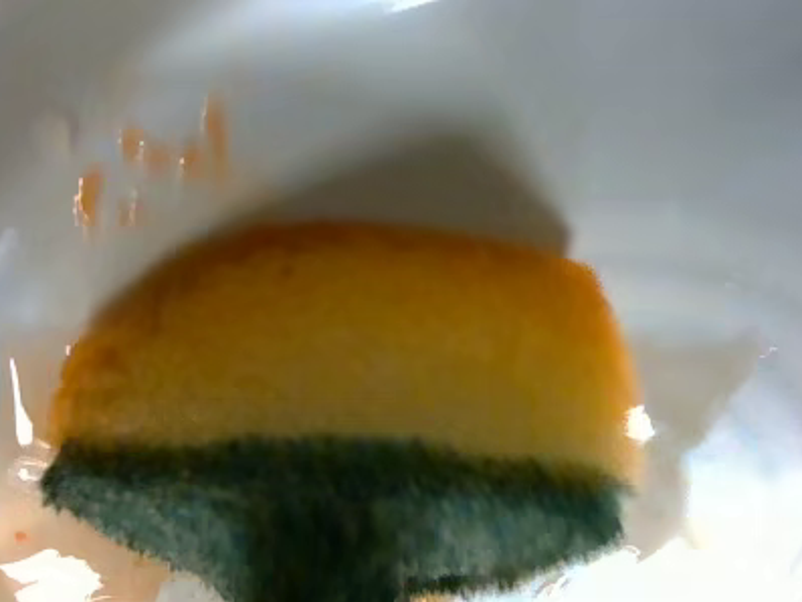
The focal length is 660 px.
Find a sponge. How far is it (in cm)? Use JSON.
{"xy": [348, 394], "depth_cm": 7.0}
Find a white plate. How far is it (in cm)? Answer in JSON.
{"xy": [744, 134], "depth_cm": 6.7}
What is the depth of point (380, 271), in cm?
7.3
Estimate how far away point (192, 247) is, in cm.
7.4
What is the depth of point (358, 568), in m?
0.069
